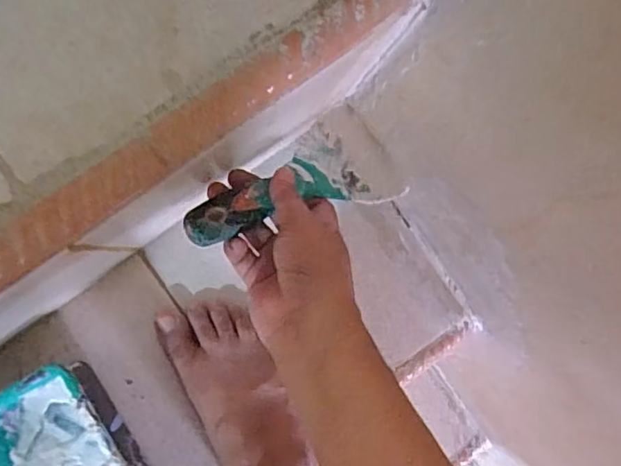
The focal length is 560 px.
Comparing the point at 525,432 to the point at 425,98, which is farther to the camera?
the point at 525,432

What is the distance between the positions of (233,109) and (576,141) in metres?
0.175

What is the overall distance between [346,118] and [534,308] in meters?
0.226

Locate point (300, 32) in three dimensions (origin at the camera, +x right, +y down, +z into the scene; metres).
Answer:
(-0.005, -0.103, 0.284)

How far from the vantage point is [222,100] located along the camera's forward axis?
0.919 ft

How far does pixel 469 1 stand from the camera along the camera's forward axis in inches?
11.33

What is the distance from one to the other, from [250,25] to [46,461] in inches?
16.05

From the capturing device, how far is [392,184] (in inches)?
19.64

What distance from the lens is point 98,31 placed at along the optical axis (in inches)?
10.71

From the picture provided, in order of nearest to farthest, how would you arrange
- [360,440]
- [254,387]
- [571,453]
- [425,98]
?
[360,440] → [425,98] → [254,387] → [571,453]

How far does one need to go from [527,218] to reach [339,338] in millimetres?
149

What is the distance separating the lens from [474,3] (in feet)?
0.937

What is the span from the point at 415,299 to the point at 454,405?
34.0 centimetres

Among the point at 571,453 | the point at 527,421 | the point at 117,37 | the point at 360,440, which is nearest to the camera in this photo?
the point at 117,37

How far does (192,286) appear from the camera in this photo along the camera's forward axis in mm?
512

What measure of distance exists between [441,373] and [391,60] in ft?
1.782

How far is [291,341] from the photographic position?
0.343 meters

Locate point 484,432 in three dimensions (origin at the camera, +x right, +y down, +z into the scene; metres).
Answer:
(0.243, 0.280, 0.784)

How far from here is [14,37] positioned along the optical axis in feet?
0.868

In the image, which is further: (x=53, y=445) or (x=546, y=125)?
(x=53, y=445)

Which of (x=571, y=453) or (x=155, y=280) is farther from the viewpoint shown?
(x=571, y=453)

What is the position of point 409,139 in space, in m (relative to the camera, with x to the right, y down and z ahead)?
(0.080, -0.076, 0.452)

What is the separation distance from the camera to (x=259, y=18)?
0.932 feet
